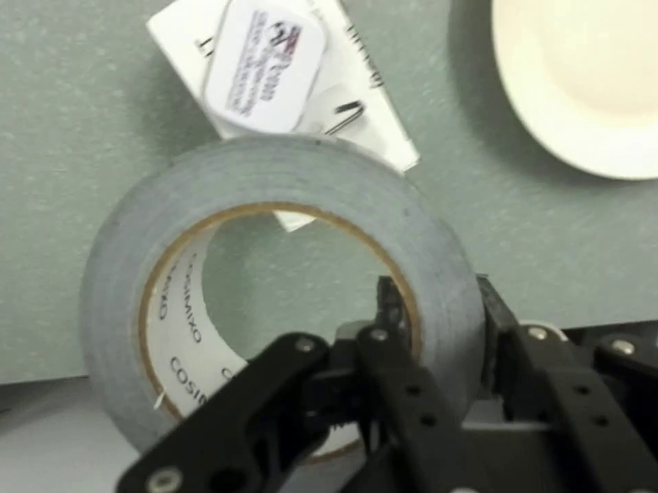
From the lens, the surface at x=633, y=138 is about 14.2 inches away.
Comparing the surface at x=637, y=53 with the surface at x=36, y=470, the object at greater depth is the surface at x=36, y=470.
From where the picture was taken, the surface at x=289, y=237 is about 15.6 inches away.
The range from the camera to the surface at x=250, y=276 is 16.1 inches.
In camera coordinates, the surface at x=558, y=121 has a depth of 13.7 inches.
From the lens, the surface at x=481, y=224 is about 15.9 inches away.
